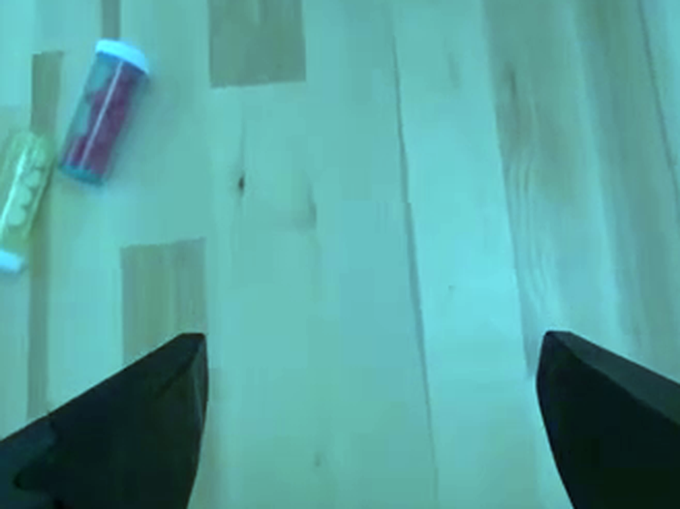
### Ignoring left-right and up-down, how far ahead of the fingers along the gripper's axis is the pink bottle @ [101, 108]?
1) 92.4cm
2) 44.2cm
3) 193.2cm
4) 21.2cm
4) 21.2cm

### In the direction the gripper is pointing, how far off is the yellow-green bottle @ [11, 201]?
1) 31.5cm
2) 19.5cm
2) 19.5cm

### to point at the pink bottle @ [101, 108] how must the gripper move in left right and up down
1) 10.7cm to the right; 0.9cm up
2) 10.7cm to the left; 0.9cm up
2) 10.7cm to the left; 0.9cm up

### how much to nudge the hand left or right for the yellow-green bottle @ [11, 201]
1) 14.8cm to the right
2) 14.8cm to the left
2) 14.8cm to the left

